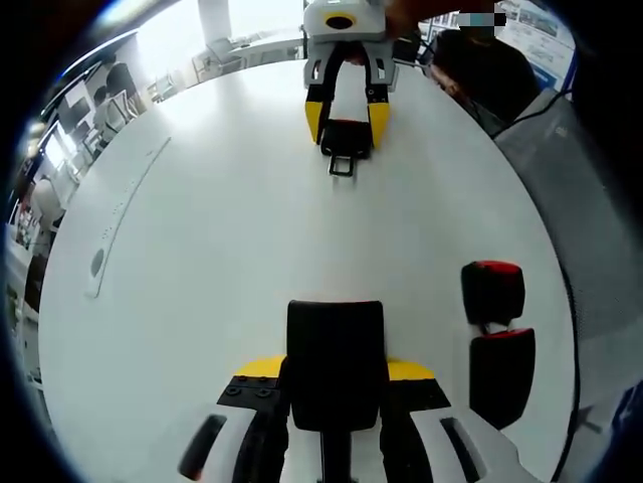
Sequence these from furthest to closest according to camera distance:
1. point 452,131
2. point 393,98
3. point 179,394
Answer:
point 393,98, point 452,131, point 179,394

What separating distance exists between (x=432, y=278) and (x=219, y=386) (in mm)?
181

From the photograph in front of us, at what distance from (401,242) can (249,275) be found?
0.12 metres

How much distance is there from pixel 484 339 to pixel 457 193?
150 mm

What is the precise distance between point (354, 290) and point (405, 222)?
75 millimetres

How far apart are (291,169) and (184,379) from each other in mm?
219

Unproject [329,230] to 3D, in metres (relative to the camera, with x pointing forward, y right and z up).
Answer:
(0.171, -0.002, 0.021)

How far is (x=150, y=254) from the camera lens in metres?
0.16

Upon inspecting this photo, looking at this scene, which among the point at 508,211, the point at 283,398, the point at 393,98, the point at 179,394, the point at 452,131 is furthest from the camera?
the point at 393,98

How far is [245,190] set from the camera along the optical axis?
0.632 ft

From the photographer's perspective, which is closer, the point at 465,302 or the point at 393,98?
the point at 465,302

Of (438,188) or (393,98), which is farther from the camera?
(393,98)

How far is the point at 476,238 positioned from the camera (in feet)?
0.55

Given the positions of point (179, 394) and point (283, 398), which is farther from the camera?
point (179, 394)

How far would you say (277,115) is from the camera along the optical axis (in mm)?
261

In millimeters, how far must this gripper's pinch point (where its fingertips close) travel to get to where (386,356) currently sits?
37

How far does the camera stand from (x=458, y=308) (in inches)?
5.59

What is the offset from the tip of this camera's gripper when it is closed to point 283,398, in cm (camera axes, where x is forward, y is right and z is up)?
(-4.2, -2.3, -0.1)

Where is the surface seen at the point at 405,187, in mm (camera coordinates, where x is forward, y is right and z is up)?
(192, 72, 68)

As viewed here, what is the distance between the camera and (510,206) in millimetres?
188

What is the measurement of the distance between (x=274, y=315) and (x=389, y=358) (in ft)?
0.28

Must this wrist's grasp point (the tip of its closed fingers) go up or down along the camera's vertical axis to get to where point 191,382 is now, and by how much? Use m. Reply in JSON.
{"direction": "down", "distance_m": 0.039}

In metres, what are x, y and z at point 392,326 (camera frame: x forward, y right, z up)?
(0.138, 0.042, -0.048)

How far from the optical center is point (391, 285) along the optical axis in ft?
0.50

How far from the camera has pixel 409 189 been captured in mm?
191

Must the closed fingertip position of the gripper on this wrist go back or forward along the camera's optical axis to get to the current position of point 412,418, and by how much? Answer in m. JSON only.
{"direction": "back", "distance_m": 0.063}

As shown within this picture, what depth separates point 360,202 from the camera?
0.601ft
